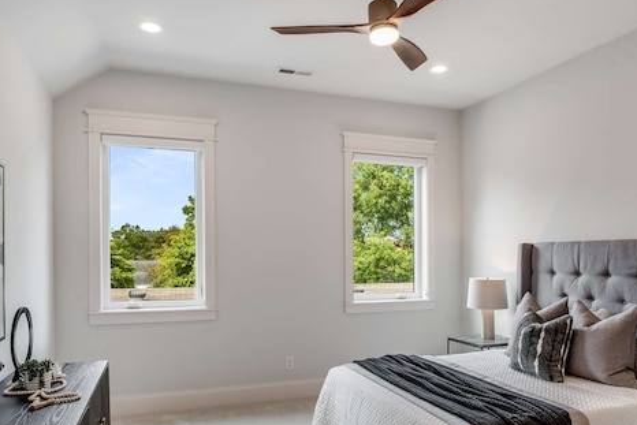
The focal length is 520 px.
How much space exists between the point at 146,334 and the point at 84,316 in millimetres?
479

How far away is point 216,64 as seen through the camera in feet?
13.4

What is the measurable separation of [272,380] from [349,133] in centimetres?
231

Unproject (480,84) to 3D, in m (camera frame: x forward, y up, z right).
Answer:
(4.45, 1.11, 1.41)

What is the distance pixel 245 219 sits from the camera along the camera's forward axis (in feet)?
14.6

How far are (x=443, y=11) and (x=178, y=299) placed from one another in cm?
300

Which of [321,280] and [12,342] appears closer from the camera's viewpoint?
[12,342]

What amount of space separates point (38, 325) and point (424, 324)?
3248 millimetres

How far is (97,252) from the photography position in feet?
13.5

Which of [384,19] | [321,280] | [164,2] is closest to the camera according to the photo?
[384,19]

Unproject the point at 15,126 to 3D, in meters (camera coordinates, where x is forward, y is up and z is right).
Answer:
(3.02, 0.48, -1.69)

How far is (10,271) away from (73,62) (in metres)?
1.55

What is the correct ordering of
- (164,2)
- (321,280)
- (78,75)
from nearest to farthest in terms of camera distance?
(164,2) → (78,75) → (321,280)

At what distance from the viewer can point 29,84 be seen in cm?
332

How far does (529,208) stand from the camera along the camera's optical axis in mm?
4238

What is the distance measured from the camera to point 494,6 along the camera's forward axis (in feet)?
10.0

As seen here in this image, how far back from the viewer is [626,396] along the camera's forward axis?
2.46 meters

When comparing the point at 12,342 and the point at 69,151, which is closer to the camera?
the point at 12,342

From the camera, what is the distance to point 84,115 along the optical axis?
413 centimetres

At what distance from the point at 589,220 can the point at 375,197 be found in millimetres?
1989

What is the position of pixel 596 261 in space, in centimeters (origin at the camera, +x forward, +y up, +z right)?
(343, -34, 191)

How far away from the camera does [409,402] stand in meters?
2.53

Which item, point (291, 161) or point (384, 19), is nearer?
point (384, 19)
